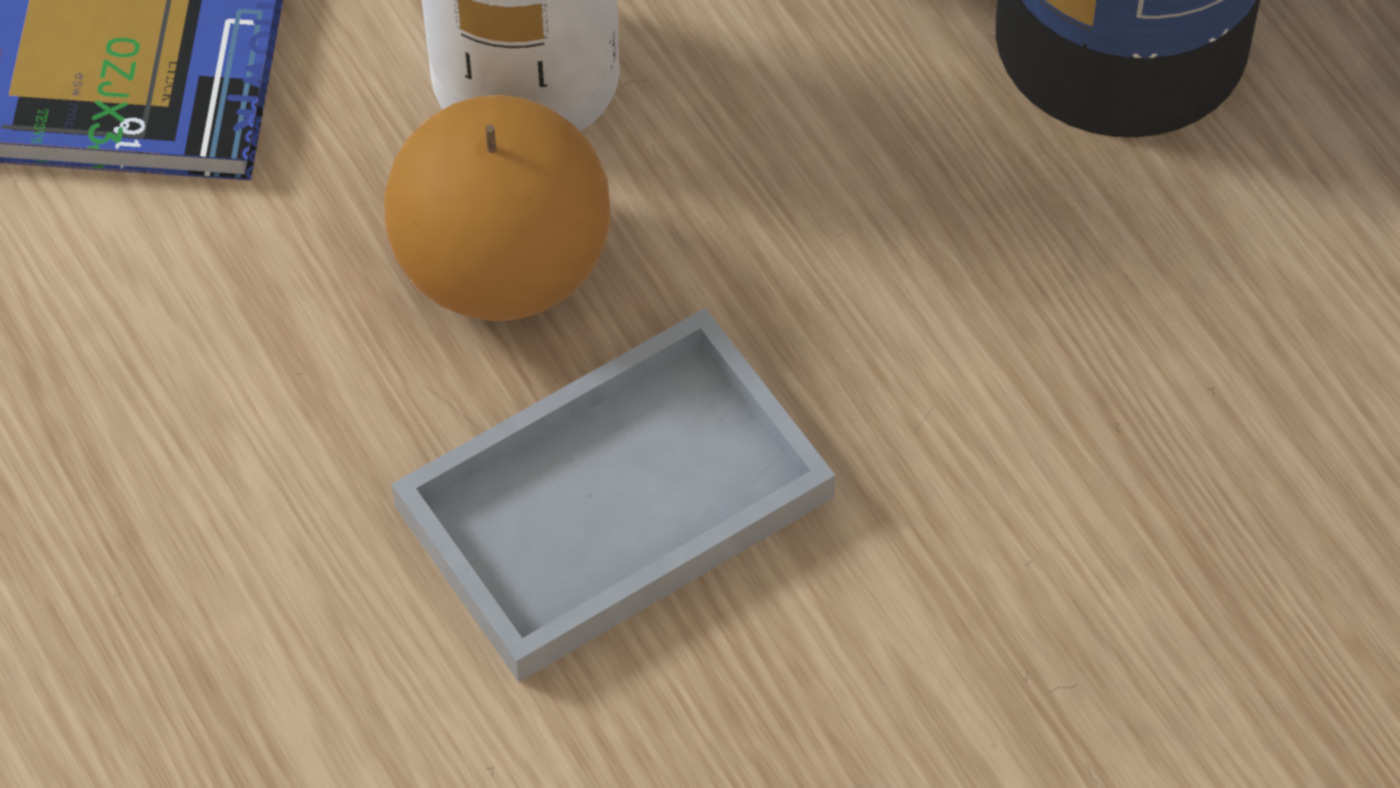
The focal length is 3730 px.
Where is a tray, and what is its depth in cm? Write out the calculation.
Position in the image: (612, 493)
Opposite edges: (451, 585), (773, 396)
Apparent size = sqrt((773 - 451)^2 + (585 - 396)^2) = 373 px
True size ≈ 10.5 cm
Depth = focal length * true size / apparent size = 3730 * 10.5 / 373 = 105.0 cm
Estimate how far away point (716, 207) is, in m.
1.080
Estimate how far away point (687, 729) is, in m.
0.995
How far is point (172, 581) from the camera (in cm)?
101.8
